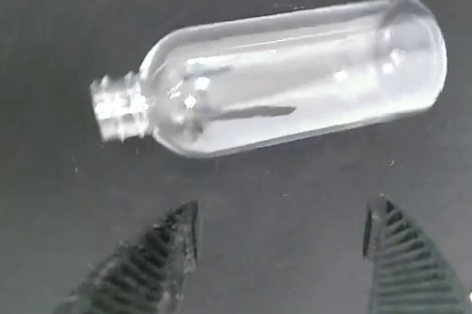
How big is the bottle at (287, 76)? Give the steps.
Real size ~ 14.1 cm
Edges: (93, 109), (444, 51)
Size in pixels = sqrt((444 - 93)**2 + (109 - 51)**2) = 356 px
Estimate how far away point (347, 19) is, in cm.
16.5
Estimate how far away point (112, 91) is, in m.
0.15
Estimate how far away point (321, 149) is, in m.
0.19
